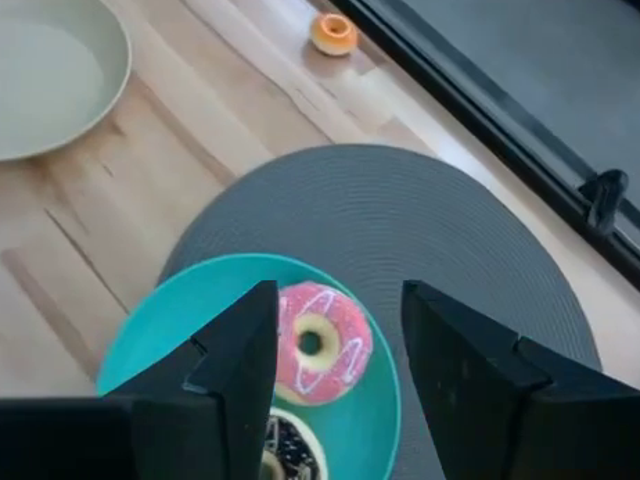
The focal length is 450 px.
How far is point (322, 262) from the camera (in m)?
0.37
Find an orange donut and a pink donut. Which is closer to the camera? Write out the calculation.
Orange donut: pixel (334, 31), depth ≈ 46.5 cm
Pink donut: pixel (326, 340), depth ≈ 30.8 cm
Depths: 30.8 < 46.5
Closer: pink donut
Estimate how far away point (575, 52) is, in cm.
215.8
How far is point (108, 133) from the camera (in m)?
0.38
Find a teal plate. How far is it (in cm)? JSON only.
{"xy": [356, 423], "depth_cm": 31.0}
